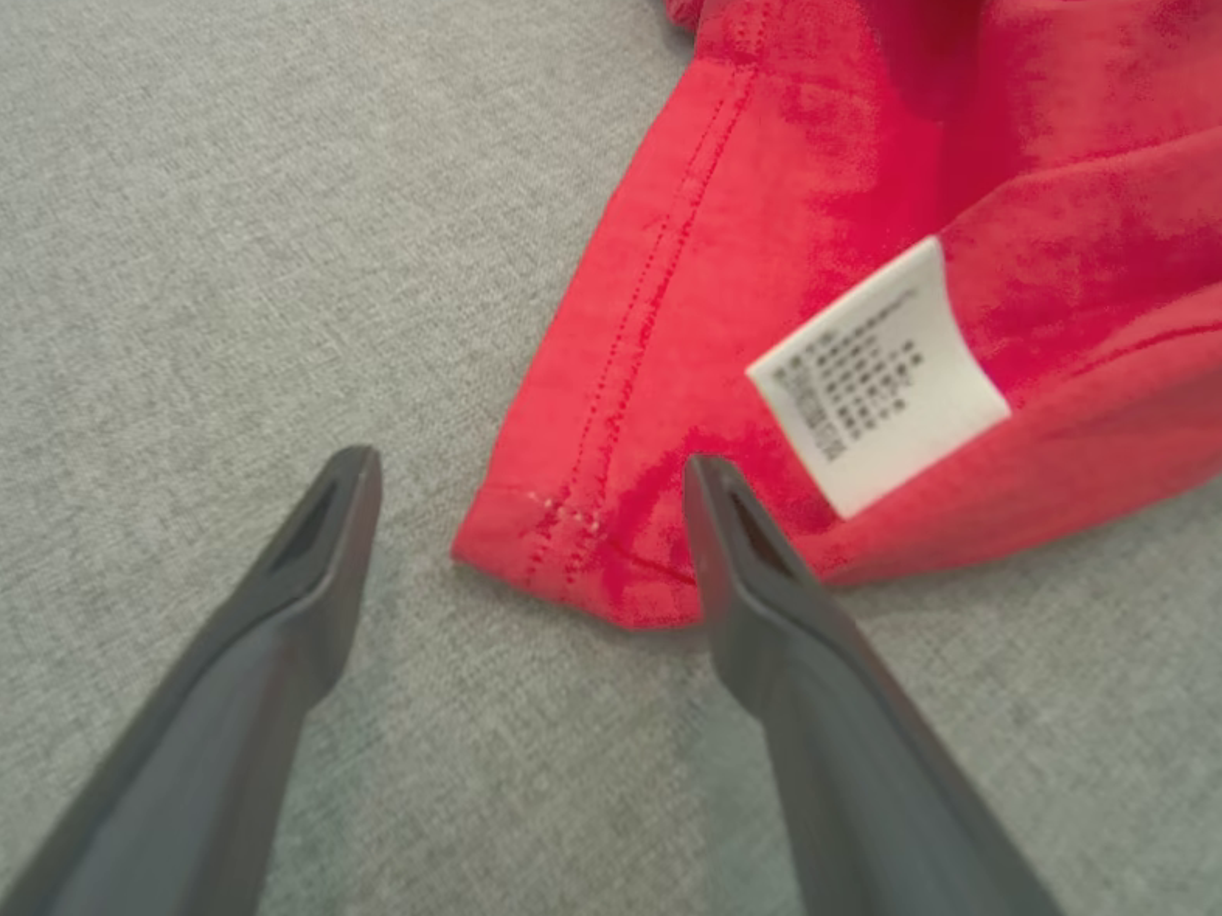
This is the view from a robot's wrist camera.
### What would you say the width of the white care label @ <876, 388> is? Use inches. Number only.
1.0

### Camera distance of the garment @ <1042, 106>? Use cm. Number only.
12.3

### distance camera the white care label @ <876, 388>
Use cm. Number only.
9.8

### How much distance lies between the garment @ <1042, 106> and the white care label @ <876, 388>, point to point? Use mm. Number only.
69

